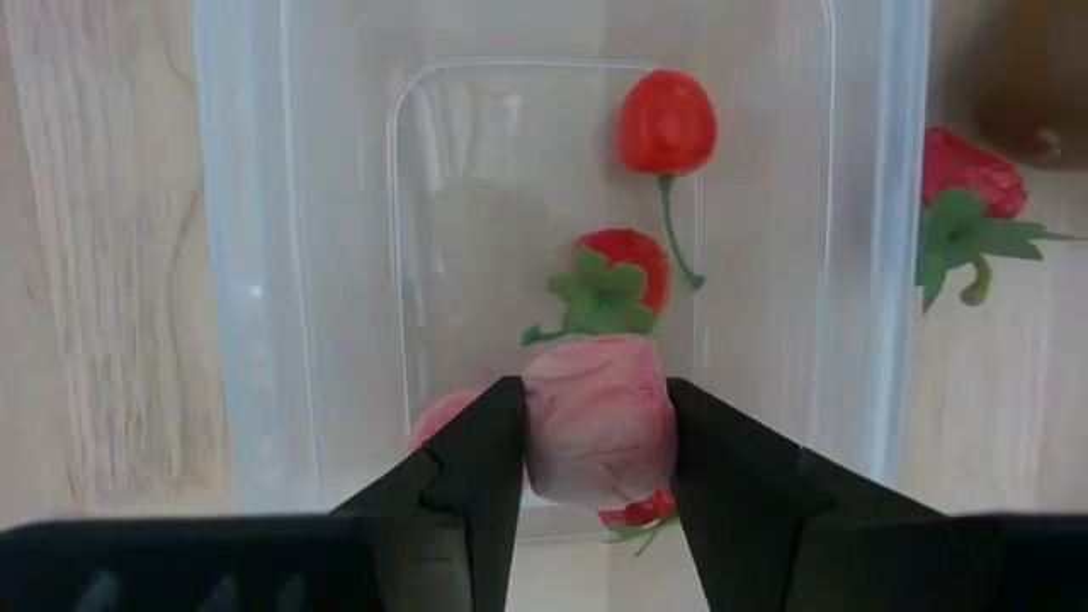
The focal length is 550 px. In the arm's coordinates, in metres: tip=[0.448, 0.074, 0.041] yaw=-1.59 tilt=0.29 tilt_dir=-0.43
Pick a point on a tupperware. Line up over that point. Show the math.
Tupperware: at (340, 255)
Spot straight below the gripper: (599, 406)
Error right in the image ≈ -0.059 m
Error up in the image ≈ 0.031 m
Image right, in the arm's axes = (cos(yaw), sin(yaw)) = (cos(-1.59), sin(-1.59)) = (-0.019, -1.000)
Image up, in the arm's axes = (-sin(yaw), cos(yaw)) = (1.000, -0.019)
Move = error right × image right + error up × image up = -0.059 × (-0.019, -1.000) + 0.031 × (1.000, -0.019) = (0.032, 0.058) m
Target = tip + move = (0.448, 0.074) + (0.032, 0.058) = (0.480, 0.132) m
Length of the move = √(0.032² + 0.058²) = 0.066 m
Lined up to begin with (within 0.02 m)? 0.066 ≥ 0.02, so no
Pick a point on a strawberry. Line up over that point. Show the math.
Strawberry: at (621, 271)
Spot straight below the gripper: (599, 406)
Error right in the image ≈ 0.011 m
Error up in the image ≈ 0.026 m
Image right, in the arm's axes = (cos(yaw), sin(yaw)) = (cos(-1.59), sin(-1.59)) = (-0.019, -1.000)
Image up, in the arm's axes = (-sin(yaw), cos(yaw)) = (1.000, -0.019)
Move = error right × image right + error up × image up = 0.011 × (-0.019, -1.000) + 0.026 × (1.000, -0.019) = (0.026, -0.011) m
Target = tip + move = (0.448, 0.074) + (0.026, -0.011) = (0.474, 0.063) m
Length of the move = √(0.026² + (-0.011)²) = 0.028 m
Lined up to begin with (within 0.02 m)? 0.028 ≥ 0.02, so no
